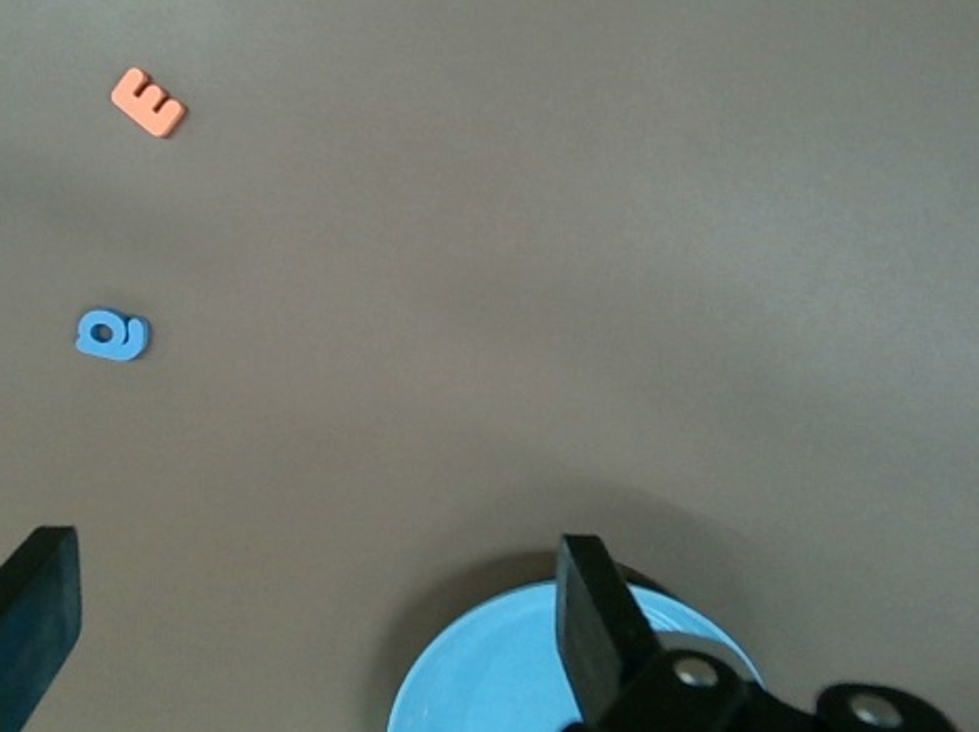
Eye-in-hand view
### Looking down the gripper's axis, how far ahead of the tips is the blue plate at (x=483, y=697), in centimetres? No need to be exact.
25 cm

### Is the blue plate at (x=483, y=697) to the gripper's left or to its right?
right

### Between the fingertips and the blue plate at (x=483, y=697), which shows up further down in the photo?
the blue plate at (x=483, y=697)

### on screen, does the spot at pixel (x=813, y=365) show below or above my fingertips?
above

